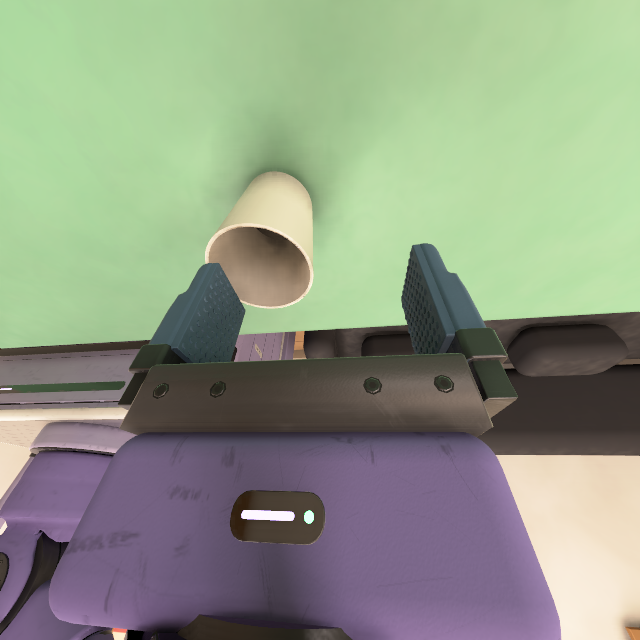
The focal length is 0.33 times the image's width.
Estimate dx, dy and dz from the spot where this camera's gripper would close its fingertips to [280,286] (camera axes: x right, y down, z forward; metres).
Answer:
(-0.029, -0.006, 0.059)

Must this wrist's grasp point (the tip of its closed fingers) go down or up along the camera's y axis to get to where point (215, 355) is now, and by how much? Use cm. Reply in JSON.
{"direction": "down", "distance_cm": 3.8}

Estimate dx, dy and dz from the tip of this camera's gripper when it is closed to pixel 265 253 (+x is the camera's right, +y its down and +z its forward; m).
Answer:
(-0.046, -0.038, 0.080)

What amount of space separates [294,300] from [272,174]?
0.10m

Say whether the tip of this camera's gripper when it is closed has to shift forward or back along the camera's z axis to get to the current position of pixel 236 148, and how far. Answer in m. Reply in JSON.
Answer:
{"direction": "forward", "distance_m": 0.046}

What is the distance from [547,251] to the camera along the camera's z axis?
23.6cm

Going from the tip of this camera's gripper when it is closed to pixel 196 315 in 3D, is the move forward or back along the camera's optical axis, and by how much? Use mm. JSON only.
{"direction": "back", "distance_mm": 29}

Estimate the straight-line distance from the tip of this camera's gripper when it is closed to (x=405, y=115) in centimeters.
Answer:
13.5

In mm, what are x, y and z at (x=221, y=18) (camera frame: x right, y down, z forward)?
(-54, -165, 130)

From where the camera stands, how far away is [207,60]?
14.2 centimetres

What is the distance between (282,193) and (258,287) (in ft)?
0.23

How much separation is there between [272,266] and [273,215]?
6.9 centimetres

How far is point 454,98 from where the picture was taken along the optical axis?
5.98 inches

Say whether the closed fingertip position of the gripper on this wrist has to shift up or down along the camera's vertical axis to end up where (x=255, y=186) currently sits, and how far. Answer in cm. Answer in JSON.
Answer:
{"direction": "up", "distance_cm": 7.4}

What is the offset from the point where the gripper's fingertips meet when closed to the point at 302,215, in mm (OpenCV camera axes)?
(-10, -50, 31)

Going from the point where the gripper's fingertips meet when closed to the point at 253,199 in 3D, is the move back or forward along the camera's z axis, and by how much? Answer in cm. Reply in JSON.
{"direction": "forward", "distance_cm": 1.9}

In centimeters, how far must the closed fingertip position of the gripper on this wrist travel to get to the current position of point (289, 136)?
12.0

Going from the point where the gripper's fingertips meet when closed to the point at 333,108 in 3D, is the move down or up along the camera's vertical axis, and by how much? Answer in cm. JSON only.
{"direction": "up", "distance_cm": 12.0}

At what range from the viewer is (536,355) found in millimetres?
983

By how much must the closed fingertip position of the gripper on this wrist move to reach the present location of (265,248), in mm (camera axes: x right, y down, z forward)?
(-47, -44, 83)
